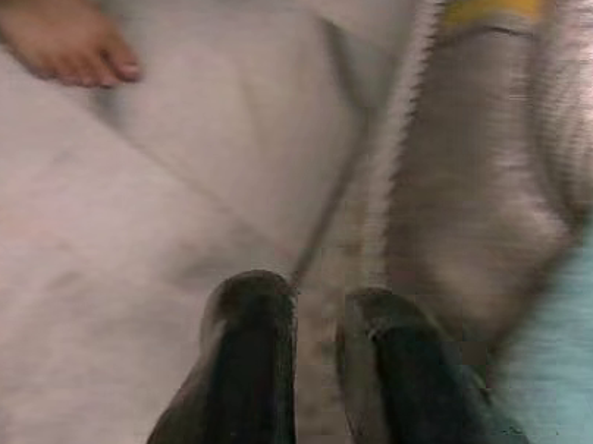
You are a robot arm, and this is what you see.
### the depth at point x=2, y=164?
59.4 cm.

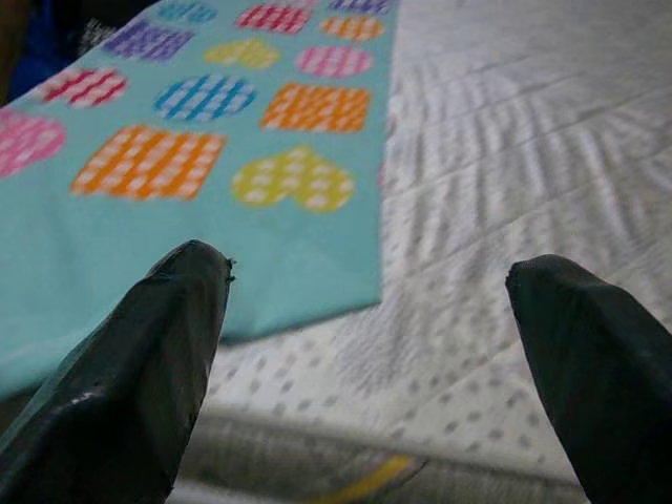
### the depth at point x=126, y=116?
54.9 cm.

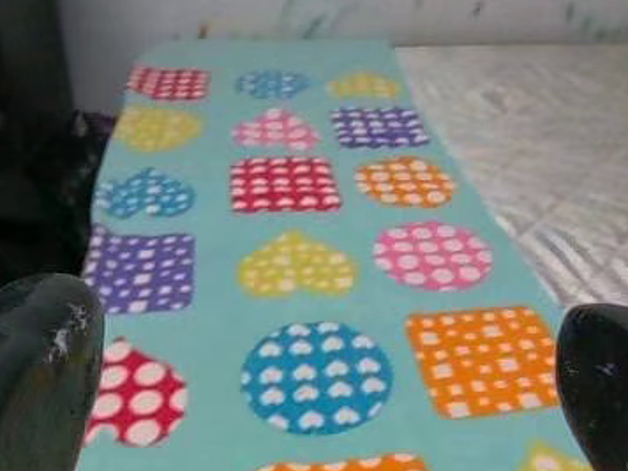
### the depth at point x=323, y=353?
65.1 cm.

